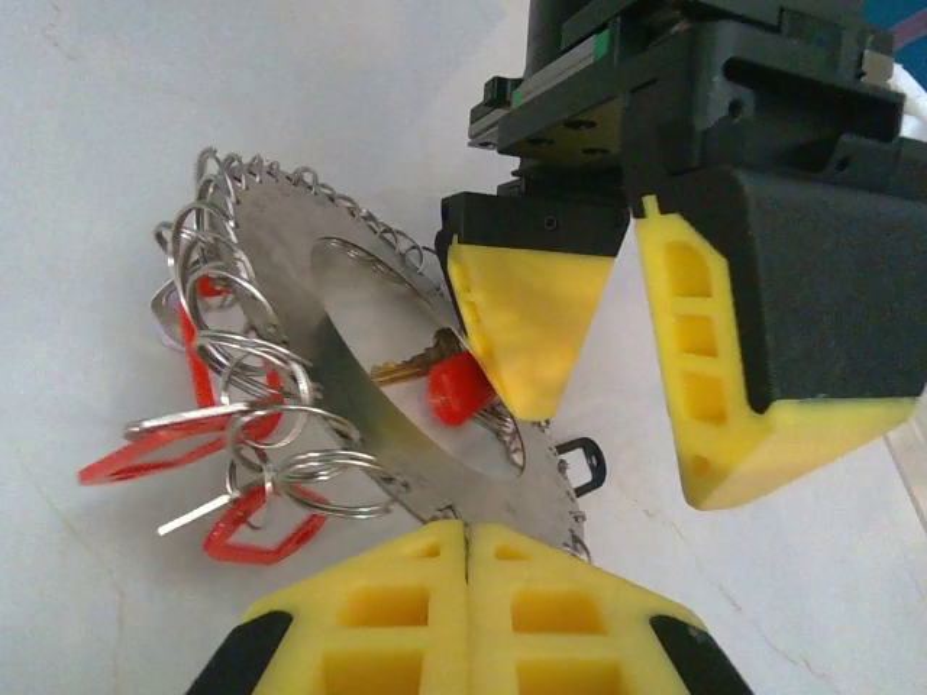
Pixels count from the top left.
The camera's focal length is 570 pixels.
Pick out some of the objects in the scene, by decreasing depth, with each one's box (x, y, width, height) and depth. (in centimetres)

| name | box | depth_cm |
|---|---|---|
| red key tag | [178, 306, 38, 102] | 15.0 |
| red key tag | [203, 485, 126, 80] | 13.7 |
| metal key ring | [177, 227, 78, 60] | 11.6 |
| metal key ring | [219, 349, 97, 56] | 10.8 |
| metal key ring | [193, 330, 124, 74] | 10.3 |

